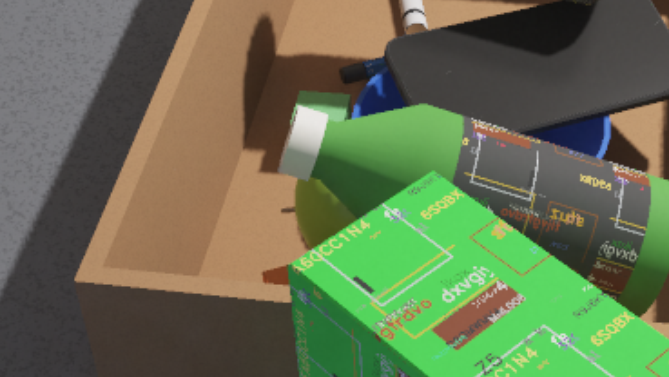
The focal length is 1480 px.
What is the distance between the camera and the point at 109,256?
63.7cm

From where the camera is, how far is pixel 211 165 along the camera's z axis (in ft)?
2.584

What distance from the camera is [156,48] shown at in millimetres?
929

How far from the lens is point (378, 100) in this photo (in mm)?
819

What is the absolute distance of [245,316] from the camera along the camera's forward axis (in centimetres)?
62.0

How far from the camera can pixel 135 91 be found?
2.951ft

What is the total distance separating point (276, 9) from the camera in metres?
0.905
